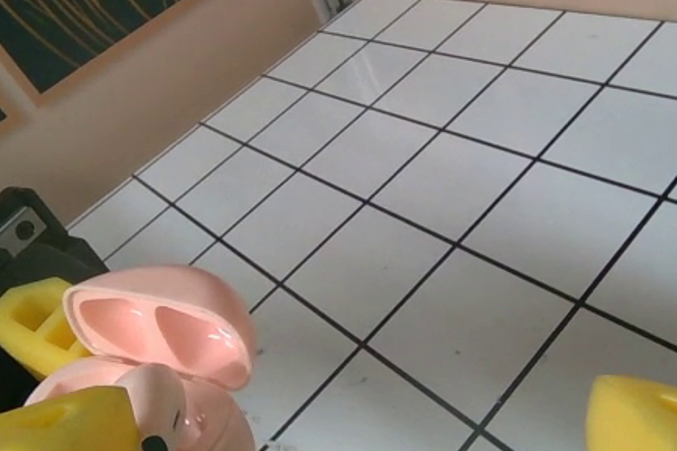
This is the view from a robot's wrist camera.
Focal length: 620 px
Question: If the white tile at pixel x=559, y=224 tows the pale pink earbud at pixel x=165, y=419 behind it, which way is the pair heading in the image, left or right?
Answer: right

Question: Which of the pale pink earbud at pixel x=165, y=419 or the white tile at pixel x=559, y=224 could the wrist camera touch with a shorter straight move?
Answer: the pale pink earbud

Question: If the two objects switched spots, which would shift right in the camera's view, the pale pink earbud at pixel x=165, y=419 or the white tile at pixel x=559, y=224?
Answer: the pale pink earbud

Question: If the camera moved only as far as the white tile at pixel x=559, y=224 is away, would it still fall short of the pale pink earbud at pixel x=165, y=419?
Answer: no

